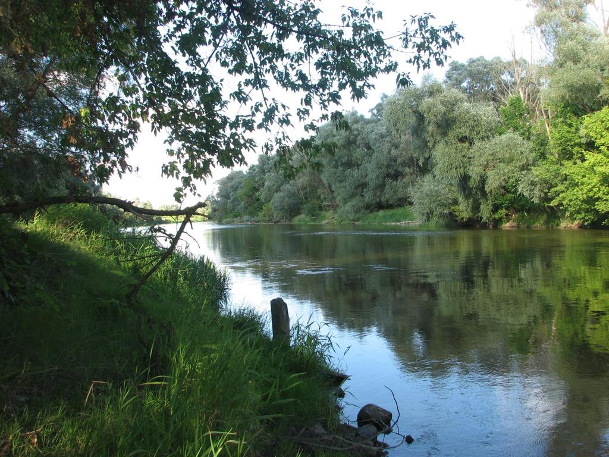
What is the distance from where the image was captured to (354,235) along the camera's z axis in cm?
3569

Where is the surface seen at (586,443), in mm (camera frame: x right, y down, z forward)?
(2638, 2004, 4723)

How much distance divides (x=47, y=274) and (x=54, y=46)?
2623mm

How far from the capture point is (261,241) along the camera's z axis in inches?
1316

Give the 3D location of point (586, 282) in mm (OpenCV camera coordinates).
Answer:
(7172, 1371, 12867)

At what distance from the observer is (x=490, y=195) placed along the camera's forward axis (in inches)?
1406

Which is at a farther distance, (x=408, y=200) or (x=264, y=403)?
(x=408, y=200)

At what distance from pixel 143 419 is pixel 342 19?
576 cm

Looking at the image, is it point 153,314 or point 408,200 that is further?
point 408,200

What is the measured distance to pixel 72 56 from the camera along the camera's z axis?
263 inches

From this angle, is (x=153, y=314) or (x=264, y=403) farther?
(x=153, y=314)

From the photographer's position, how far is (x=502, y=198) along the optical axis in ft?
118

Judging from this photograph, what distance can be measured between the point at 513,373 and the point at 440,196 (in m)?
32.1

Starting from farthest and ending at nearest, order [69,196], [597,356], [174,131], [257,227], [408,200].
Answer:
[257,227] → [408,200] → [597,356] → [174,131] → [69,196]

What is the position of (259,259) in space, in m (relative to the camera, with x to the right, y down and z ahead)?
(-2.00, 1.34, 22.16)

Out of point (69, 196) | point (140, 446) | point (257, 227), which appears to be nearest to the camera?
point (140, 446)

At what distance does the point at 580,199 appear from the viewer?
2900 cm

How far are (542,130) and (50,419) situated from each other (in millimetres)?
40219

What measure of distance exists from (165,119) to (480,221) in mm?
36888

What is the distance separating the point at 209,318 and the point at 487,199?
33134 mm

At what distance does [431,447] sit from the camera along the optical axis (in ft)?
15.8

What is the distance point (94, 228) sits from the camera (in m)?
10.5

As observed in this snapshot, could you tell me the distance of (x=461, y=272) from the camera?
15789 mm
